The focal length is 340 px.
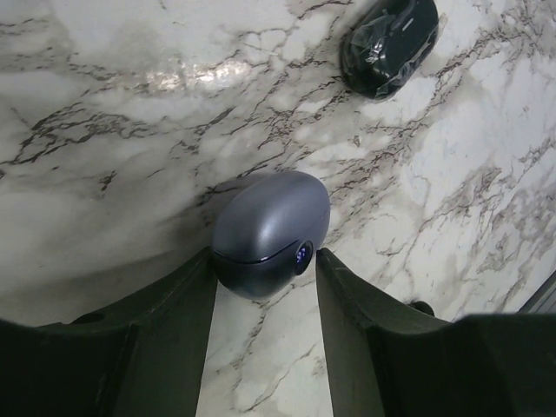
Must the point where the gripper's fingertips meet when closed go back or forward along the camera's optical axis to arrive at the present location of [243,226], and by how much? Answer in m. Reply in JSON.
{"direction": "back", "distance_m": 0.028}

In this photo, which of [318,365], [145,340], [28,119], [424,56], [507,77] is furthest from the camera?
[507,77]

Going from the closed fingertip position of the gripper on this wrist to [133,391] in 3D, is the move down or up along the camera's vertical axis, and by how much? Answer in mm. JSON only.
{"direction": "down", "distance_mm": 16}

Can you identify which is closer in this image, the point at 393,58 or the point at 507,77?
the point at 393,58

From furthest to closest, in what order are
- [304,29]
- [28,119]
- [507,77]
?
1. [507,77]
2. [304,29]
3. [28,119]

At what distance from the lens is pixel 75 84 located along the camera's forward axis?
11.1cm

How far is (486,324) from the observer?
3.3 centimetres

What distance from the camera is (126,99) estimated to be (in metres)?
0.120

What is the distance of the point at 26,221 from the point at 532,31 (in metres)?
0.402

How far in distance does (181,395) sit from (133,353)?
0.040 metres

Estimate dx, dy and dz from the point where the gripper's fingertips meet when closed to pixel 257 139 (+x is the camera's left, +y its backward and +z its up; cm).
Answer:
(0.4, -0.7, 5.2)

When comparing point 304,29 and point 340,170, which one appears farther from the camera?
point 340,170

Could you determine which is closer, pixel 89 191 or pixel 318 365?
pixel 89 191

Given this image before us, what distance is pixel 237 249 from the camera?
0.121 meters

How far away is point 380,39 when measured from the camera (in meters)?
0.159

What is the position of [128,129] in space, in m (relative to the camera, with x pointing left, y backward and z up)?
(0.055, -0.123, 0.030)

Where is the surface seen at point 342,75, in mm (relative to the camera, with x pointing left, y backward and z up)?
(-33, -179, 72)

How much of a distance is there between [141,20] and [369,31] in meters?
0.101

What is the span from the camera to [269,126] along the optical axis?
158 mm

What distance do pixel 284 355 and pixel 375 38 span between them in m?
0.173

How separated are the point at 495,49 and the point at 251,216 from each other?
0.271 metres

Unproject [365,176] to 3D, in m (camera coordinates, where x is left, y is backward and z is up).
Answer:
(-0.051, -0.205, 0.022)

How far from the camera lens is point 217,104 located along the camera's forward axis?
5.56 inches

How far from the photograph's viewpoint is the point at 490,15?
0.255 metres

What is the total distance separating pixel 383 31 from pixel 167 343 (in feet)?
0.525

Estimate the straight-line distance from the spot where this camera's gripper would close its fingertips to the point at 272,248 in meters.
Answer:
0.027

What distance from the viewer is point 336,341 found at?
95 millimetres
